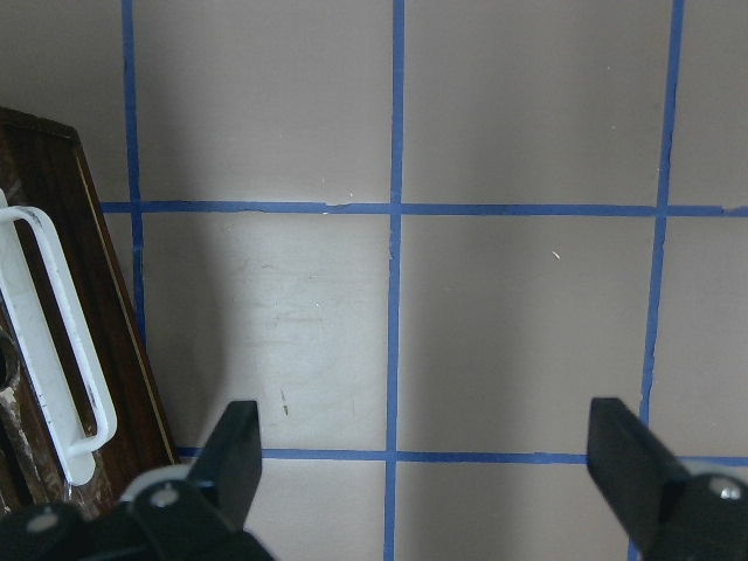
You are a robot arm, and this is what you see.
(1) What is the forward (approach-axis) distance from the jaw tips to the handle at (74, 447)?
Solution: About 6.4 inches.
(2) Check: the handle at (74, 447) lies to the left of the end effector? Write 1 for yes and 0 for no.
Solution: 1
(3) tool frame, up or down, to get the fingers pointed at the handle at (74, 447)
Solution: Down.
